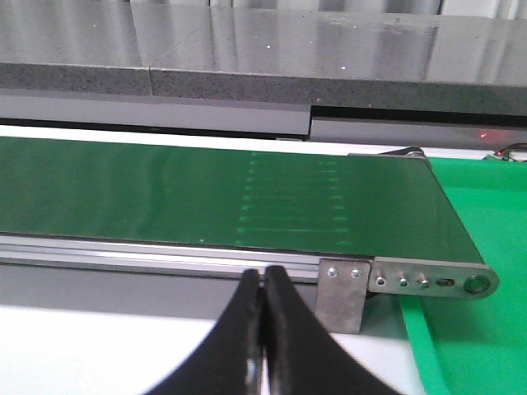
In the photo, the green tray at (x=469, y=345) is found to the right of the gripper.
To be level with the green tray at (x=469, y=345), the gripper must still advance 5 inches.
The lateral correction needed for the metal bracket at (x=342, y=279) is to the right.
